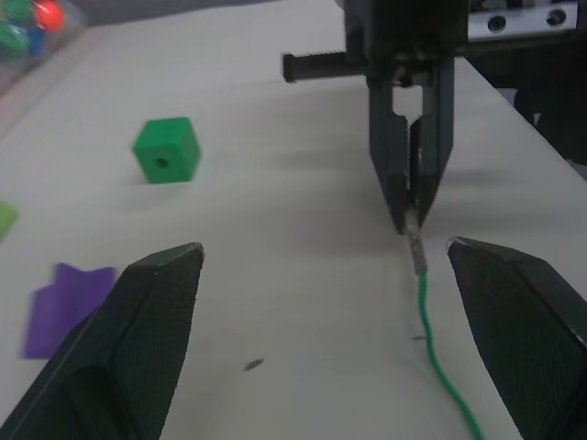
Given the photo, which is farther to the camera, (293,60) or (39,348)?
(293,60)

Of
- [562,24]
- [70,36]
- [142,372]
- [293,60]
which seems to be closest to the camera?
[142,372]

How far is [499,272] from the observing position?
7.8 centimetres

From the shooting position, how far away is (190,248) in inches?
3.77

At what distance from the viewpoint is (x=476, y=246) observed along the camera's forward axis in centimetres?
8.9

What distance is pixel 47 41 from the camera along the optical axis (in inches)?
17.20

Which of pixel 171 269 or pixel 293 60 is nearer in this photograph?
pixel 171 269

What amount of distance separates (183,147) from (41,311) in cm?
11.4

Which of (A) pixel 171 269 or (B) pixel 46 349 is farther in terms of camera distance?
(B) pixel 46 349

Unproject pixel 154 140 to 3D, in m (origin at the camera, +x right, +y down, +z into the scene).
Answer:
(-0.080, -0.046, 0.209)

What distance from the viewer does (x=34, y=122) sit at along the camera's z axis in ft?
1.090

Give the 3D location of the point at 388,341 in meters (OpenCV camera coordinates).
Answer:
(0.036, 0.045, 0.134)

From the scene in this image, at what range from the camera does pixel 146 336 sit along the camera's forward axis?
0.067m

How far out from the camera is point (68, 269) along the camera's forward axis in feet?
0.474

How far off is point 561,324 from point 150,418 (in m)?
0.075

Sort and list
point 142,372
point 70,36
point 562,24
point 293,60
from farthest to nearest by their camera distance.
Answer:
point 70,36, point 293,60, point 562,24, point 142,372

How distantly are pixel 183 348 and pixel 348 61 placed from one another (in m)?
0.146

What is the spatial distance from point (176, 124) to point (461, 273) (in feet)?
0.606

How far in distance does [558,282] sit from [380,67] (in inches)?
4.63

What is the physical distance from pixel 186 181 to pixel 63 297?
10.1 centimetres

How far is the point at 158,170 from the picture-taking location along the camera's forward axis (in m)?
0.218

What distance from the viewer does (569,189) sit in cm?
17.9

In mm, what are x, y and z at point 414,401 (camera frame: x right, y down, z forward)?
(40, 60, 118)
